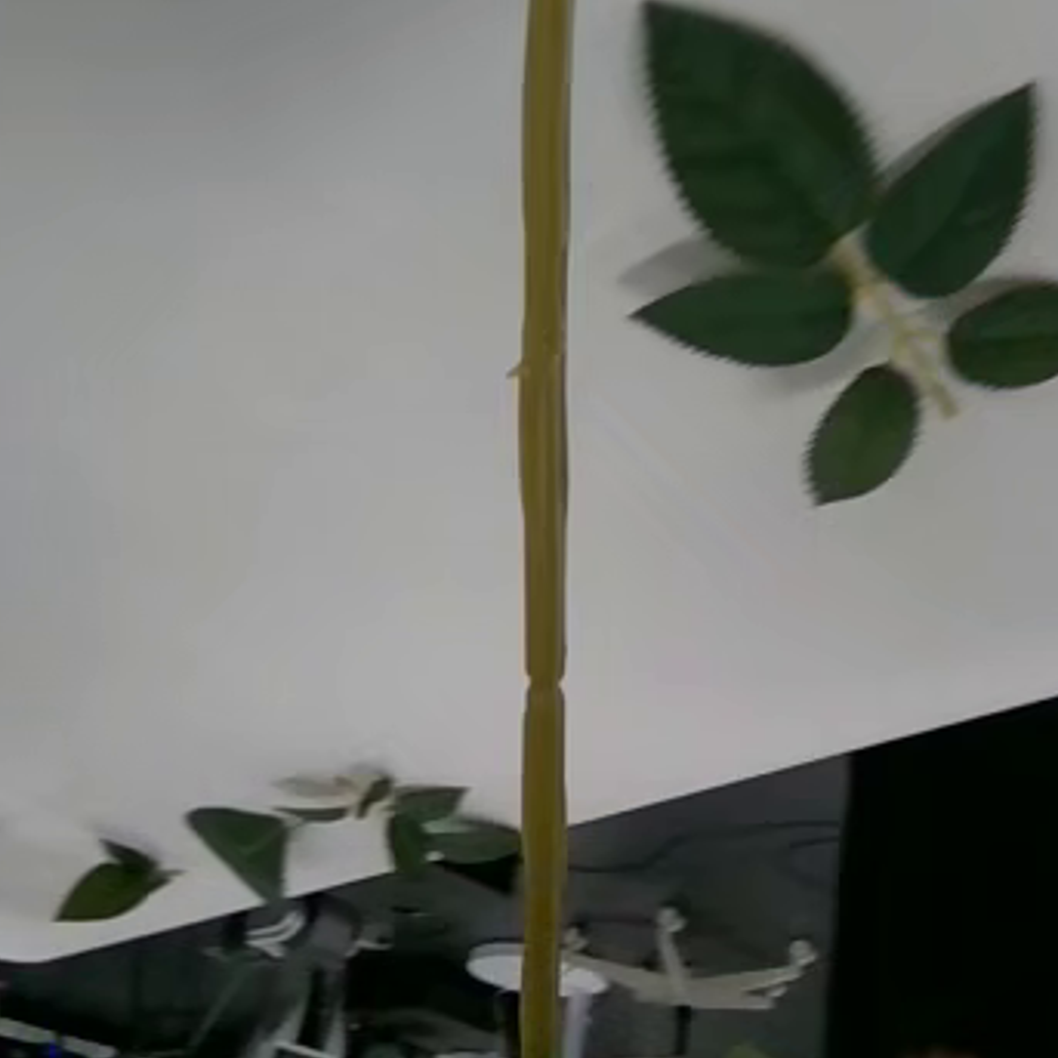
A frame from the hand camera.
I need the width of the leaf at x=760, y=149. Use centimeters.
About 3.9 centimeters across.
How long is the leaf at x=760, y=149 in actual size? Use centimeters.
About 7.4 centimeters, I think.
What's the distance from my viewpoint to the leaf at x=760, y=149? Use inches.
I'd estimate 11.1 inches.
